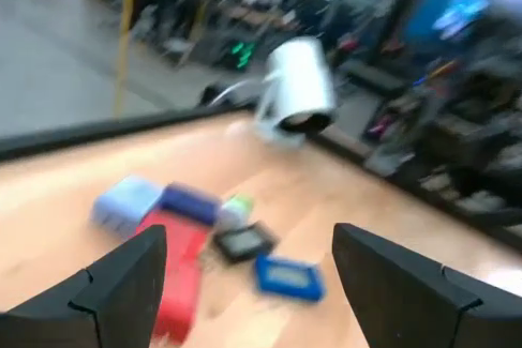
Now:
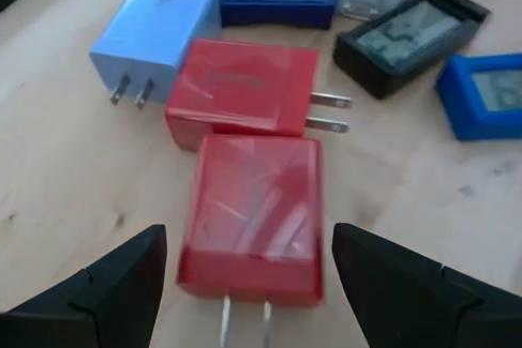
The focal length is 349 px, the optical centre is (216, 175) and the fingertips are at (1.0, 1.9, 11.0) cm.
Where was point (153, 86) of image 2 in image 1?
[124, 224]
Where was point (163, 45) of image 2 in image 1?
[135, 209]
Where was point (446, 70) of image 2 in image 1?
[256, 260]
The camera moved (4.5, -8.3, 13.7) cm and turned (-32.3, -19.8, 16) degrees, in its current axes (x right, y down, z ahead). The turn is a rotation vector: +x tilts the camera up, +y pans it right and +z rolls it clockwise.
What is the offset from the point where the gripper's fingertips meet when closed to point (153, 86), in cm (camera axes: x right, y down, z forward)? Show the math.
In image 1: (124, 224)
Lens distortion: small
Corrected for the turn = (124, 224) rotated by (32.3, 19.8, -16) degrees = (235, 27)
Disparity in x = 235 − 153 = 82 px
Pixels from centre = 235 − 216 = 19 px
Depth = (focal length × move right − pixels from centre × move ahead) ÷ disparity = (349 × 4.5 − 19 × 13.7) ÷ 82 = (1570.5 − 260.3) ÷ 82 = 1310.2 ÷ 82 = 16.0 cm
Right of the camera = (x − centre x) × depth ÷ focal length = (153 − 216) × 16.0 ÷ 349 = -2.9 cm
Down from the camera = (y − centre y) × depth ÷ focal length = (86 − 175) × 16.0 ÷ 349 = -4.1 cm
Offset = (right, down, depth) − fingertips = (-2.9, -4.1, 16.0) − (1.0, 1.9, 11.0) = (-3.9, -6.0, 5.0) cm
Between the fingers? no
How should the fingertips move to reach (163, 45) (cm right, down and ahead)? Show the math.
In image 1: (135, 209)
Lens distortion: small
Corrected for the turn = (135, 209) rotated by (32.3, 19.8, -16) degrees = (241, 7)
Disparity in x = 241 − 163 = 78 px
Pixels from centre = 241 − 216 = 25 px
Depth = (focal length × move right − pixels from centre × move ahead) ÷ disparity = (349 × 4.5 − 25 × 13.7) ÷ 78 = (1570.5 − 342.5) ÷ 78 = 1228 ÷ 78 = 15.7 cm
Right of the camera = (x − centre x) × depth ÷ focal length = (163 − 216) × 15.7 ÷ 349 = -2.4 cm
Down from the camera = (y − centre y) × depth ÷ focal length = (45 − 175) × 15.7 ÷ 349 = -5.8 cm
Offset = (right, down, depth) − fingertips = (-2.4, -5.8, 15.7) − (1.0, 1.9, 11.0) = (-3.4, -7.7, 4.7) cm
Between the fingers? no
